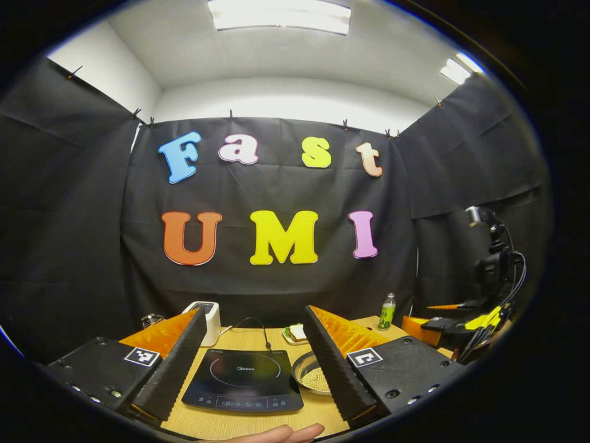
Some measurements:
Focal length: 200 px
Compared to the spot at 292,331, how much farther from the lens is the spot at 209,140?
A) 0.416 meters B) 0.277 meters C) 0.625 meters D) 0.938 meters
B
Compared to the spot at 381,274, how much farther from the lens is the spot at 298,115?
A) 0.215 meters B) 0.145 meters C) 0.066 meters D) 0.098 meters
A
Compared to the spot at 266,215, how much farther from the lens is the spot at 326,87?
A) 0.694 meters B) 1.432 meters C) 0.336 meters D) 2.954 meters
A
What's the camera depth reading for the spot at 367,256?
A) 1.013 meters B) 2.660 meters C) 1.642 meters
A
